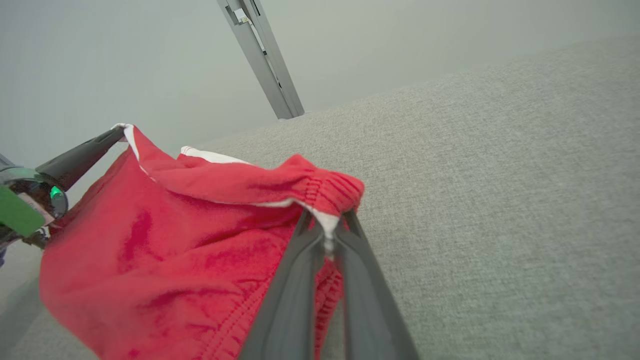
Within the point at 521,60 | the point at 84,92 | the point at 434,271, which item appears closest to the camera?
the point at 434,271

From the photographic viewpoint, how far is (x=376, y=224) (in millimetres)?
151

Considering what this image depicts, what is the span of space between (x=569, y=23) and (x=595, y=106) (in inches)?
18.51

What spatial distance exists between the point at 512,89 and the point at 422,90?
0.080 m

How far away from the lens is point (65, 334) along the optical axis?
17.0cm

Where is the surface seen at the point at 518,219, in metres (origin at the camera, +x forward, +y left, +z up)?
(0.126, -0.104, -0.022)

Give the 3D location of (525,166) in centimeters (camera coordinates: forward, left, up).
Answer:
(14.9, -12.6, 0.7)

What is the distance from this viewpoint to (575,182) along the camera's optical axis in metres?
0.131

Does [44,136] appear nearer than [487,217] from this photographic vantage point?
No

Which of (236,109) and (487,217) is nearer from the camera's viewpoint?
(487,217)

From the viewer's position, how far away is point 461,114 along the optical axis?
0.678 feet

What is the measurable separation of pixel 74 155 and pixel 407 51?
0.563m

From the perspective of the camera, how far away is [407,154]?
189mm

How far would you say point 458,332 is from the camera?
0.101 metres

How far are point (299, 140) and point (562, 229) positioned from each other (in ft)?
0.697

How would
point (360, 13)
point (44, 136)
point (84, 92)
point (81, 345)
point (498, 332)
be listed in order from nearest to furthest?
point (498, 332)
point (81, 345)
point (360, 13)
point (84, 92)
point (44, 136)

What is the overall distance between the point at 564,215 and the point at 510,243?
3.3cm

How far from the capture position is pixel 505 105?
199mm

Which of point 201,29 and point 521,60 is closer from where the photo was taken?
point 521,60

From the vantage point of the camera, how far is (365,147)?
0.695 feet

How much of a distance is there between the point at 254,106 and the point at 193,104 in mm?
158

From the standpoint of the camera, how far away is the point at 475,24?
0.471 meters

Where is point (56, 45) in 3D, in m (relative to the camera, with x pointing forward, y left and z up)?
(0.540, 0.612, 0.310)
